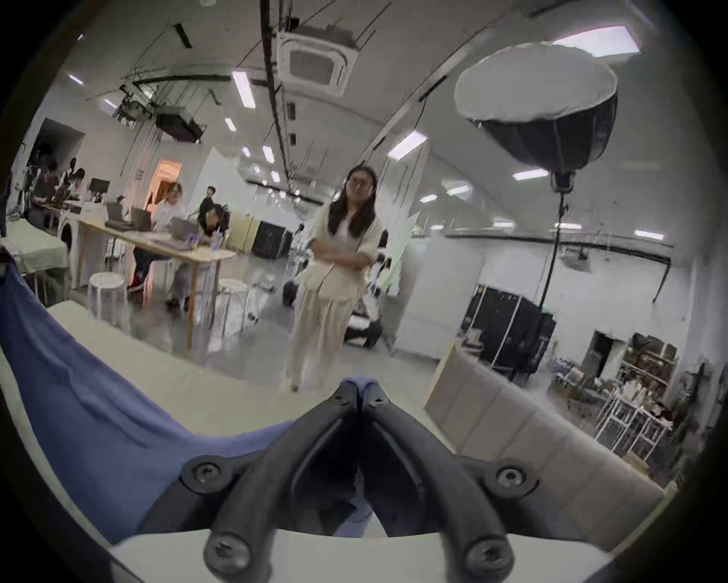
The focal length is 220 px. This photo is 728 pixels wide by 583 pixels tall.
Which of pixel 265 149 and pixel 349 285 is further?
pixel 265 149

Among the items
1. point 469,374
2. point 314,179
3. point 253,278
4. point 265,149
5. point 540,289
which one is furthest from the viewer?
point 314,179

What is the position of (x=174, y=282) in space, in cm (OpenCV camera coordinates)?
(-192.2, -8.9, 163.4)

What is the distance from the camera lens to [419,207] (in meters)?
6.260

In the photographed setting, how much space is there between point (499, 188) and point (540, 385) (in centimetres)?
579.1

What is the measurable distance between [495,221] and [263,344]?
26.843 feet

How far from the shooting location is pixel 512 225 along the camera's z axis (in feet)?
20.457

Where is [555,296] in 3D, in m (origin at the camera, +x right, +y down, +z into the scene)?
(5.216, 0.123, 4.380)

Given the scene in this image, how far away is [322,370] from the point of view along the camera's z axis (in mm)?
1290

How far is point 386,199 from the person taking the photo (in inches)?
214.63

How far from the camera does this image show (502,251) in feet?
20.809

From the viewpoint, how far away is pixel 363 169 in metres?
1.131

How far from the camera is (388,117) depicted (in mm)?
4127

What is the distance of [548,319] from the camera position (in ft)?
11.264

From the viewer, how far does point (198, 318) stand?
1.821 meters

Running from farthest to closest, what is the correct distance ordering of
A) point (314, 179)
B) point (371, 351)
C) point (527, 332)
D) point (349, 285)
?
point (314, 179)
point (527, 332)
point (371, 351)
point (349, 285)

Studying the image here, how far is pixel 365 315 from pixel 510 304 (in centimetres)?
259.9

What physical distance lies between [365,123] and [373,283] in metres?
4.802

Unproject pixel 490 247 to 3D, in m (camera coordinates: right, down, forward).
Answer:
(4.587, -1.605, 6.919)

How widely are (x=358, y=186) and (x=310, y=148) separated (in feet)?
22.030

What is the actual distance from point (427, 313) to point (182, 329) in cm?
295.4

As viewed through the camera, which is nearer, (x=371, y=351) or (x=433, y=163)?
(x=371, y=351)

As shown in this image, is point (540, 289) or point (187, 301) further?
point (540, 289)
